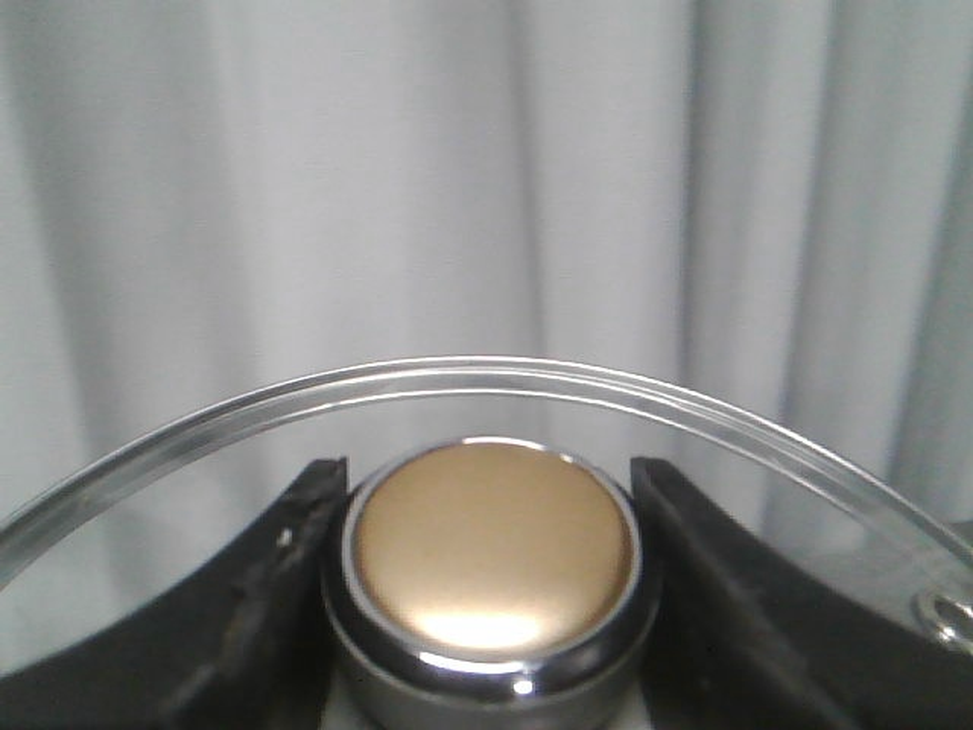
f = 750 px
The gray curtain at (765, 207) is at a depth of 19.8 inches.
